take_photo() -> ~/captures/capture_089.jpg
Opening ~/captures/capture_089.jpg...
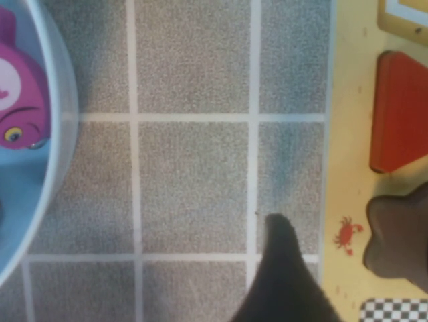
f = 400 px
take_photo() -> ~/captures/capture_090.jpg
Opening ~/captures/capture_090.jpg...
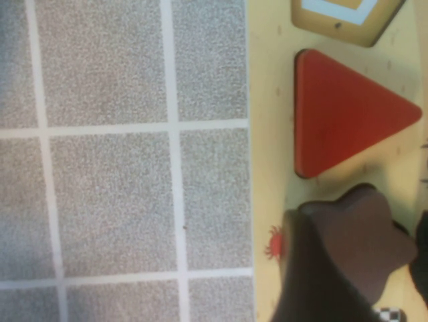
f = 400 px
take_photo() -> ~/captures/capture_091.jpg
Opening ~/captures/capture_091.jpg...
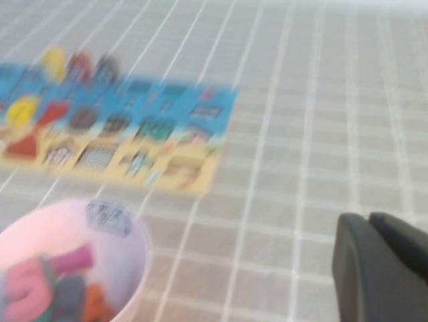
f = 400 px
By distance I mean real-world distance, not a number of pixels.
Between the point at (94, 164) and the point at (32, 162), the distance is six centimetres.
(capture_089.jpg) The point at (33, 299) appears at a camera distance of fourteen centimetres.
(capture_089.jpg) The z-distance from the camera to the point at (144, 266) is fourteen centimetres.
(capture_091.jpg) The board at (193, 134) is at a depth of forty-five centimetres.
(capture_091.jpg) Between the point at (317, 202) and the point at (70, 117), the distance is twenty-nine centimetres.
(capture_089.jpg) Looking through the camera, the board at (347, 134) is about thirteen centimetres away.
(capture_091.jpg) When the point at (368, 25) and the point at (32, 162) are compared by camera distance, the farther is the point at (368, 25).
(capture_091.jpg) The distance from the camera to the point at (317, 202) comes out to thirty-eight centimetres.
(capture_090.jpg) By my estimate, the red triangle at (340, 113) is eleven centimetres from the camera.
